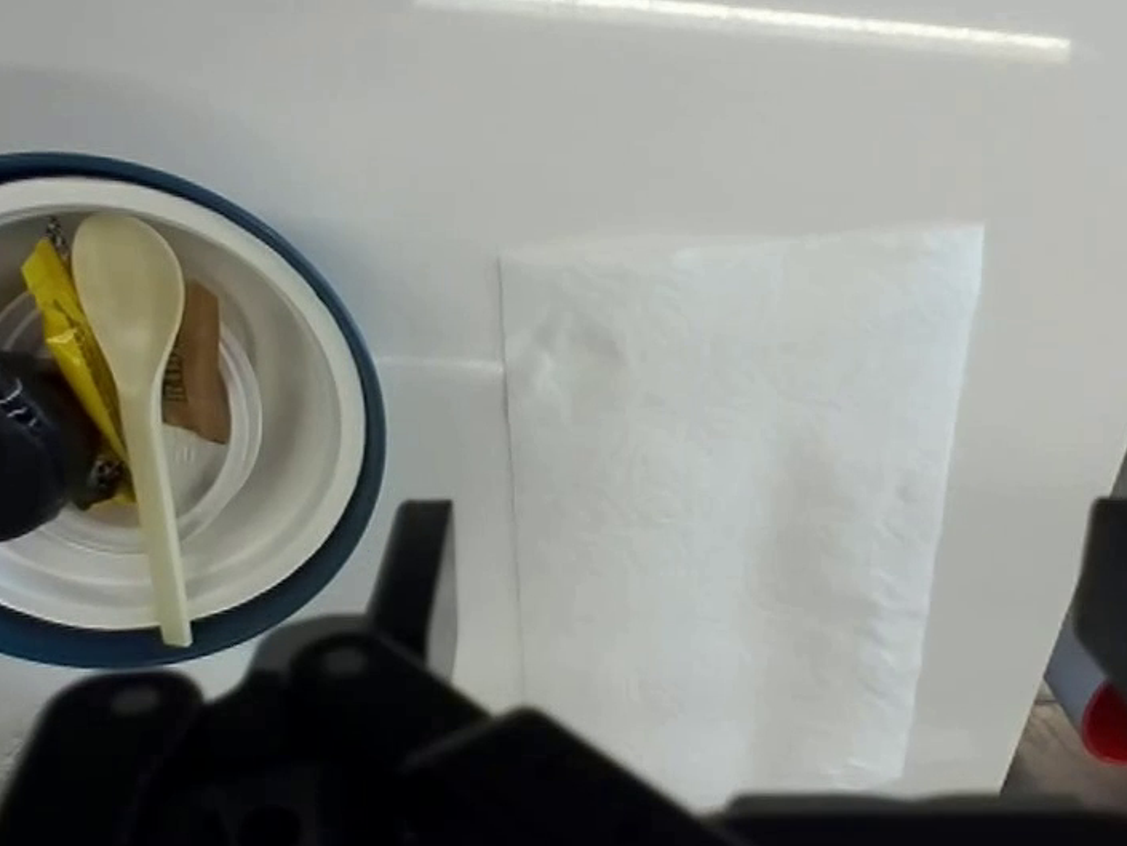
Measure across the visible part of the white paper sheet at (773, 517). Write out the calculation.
True span: about 18.1 cm
Opposite edges: (516, 528), (944, 511)
Span in pixels = sqrt((944 - 516)^2 + (528 - 511)^2) = 428 px
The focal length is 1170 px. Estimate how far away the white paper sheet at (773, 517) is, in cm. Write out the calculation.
Depth = focal length * true span / span in pixels = 1170 * 18.1 / 428 = 49.5 cm
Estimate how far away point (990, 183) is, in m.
0.428
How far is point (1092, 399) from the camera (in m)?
0.478
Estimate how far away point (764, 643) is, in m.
0.512
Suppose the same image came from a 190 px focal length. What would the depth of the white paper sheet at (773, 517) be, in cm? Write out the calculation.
Depth = focal length * true span / span in pixels = 190 * 18.1 / 428 = 8.0 cm
